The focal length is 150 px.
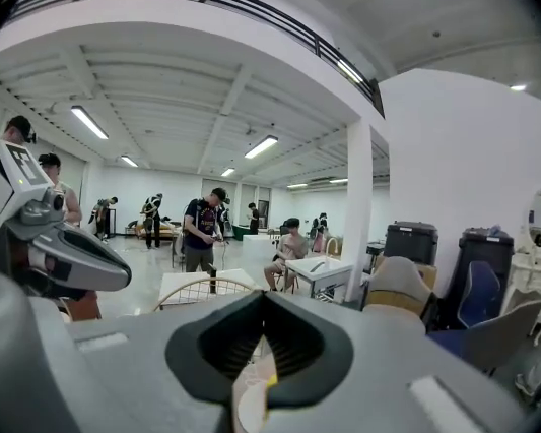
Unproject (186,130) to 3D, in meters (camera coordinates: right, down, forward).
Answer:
(-1.654, -1.706, 2.546)

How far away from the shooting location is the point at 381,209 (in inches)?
165.29

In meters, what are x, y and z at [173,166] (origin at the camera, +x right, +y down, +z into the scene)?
(-3.341, -1.738, 4.556)

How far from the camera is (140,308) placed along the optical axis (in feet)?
4.541

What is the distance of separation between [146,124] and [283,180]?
4195mm

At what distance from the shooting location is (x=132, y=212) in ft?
13.828

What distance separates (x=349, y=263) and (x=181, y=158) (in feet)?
16.124

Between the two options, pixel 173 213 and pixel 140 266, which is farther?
pixel 173 213

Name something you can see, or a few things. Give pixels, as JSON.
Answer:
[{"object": "corn", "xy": [272, 379]}, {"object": "plate", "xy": [249, 410]}]

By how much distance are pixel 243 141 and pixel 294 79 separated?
2116mm

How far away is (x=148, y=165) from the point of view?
4010 mm

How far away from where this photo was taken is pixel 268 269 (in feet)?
7.714

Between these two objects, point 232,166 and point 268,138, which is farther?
point 232,166

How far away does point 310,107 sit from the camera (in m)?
1.881

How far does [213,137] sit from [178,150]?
169.2cm

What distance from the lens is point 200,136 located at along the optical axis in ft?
9.286

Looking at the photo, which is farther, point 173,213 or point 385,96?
point 173,213

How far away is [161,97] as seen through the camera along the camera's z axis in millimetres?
1522
